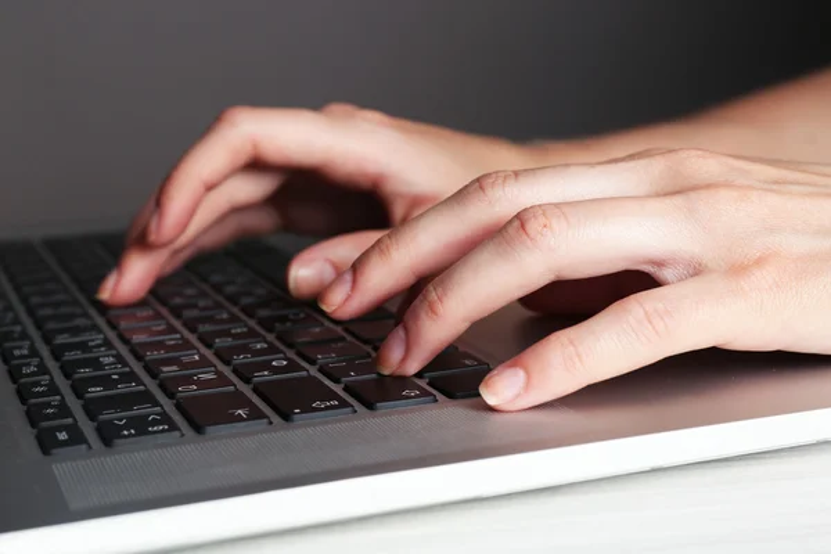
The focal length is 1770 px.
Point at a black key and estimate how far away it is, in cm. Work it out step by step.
Location: (302, 399)
Edge pixels: (254, 391), (353, 407)
Size in the image = sqrt((353 - 254)^2 + (407 - 391)^2) = 100 px
True size: about 1.9 cm
Depth = focal length * true size / size in the image = 1770 * 1.9 / 100 = 33.6 cm
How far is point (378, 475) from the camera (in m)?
0.296
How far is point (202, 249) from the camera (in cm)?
48.7
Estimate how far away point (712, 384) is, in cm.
33.6
